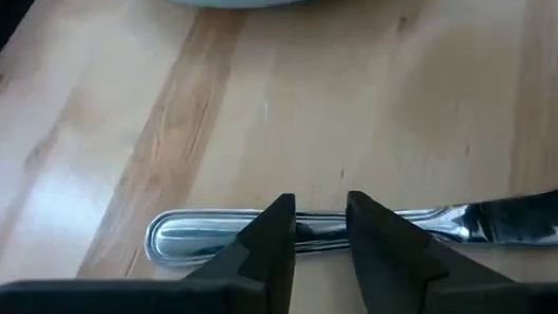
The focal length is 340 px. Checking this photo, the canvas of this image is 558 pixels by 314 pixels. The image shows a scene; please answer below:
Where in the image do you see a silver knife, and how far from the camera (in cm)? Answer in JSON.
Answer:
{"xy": [193, 240], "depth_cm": 11.5}

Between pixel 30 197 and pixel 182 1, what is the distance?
0.102 metres

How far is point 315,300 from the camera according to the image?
0.350 ft

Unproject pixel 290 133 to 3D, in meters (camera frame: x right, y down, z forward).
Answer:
(0.004, -0.009, 0.128)

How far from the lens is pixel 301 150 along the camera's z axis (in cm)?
12.5

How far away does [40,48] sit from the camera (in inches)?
6.80

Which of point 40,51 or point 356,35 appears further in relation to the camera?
point 40,51

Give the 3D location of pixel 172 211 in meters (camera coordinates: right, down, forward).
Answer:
(-0.038, 0.020, 0.126)

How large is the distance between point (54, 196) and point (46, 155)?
0.021 meters

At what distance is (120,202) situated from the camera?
0.440 ft

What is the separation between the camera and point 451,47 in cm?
12.6

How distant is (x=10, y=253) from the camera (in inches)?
5.39

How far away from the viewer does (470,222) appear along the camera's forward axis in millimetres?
101

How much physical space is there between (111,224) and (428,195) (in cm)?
11.4

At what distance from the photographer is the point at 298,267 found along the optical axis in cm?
11.1

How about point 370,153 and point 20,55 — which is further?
point 20,55

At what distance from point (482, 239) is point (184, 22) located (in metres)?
0.148

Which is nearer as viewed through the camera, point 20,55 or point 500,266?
point 500,266
